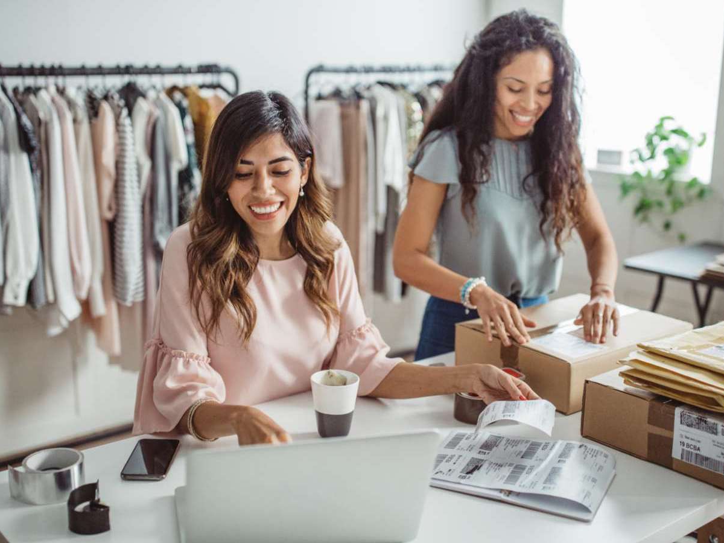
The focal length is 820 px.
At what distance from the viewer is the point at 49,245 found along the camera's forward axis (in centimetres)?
276

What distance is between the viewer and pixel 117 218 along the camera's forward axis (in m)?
2.87

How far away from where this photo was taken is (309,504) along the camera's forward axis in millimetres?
1076

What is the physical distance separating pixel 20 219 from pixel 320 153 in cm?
129

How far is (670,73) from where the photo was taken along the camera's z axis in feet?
12.3

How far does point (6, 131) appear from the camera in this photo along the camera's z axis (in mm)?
2605

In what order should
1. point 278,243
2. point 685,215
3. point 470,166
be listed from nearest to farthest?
point 278,243 < point 470,166 < point 685,215

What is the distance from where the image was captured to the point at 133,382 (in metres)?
3.42

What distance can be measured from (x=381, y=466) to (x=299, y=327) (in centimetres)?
61

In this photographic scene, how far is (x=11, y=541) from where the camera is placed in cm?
116

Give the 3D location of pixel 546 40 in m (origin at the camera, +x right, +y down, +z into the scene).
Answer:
(0.44, -0.55, 1.93)

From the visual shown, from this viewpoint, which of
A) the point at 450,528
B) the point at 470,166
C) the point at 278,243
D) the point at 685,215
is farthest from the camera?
the point at 685,215

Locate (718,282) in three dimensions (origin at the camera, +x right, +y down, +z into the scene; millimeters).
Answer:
(1228, 36, 2791)

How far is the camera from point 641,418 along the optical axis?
1.40 m

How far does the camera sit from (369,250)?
3.66 meters

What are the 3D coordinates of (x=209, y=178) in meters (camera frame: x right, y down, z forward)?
(-0.29, -0.18, 1.57)

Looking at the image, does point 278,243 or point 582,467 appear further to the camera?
point 278,243

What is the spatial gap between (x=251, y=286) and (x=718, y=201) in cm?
261

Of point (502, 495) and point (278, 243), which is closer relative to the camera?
point (502, 495)

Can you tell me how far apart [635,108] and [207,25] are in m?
2.06

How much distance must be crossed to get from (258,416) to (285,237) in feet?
1.55

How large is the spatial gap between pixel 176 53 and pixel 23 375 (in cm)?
140
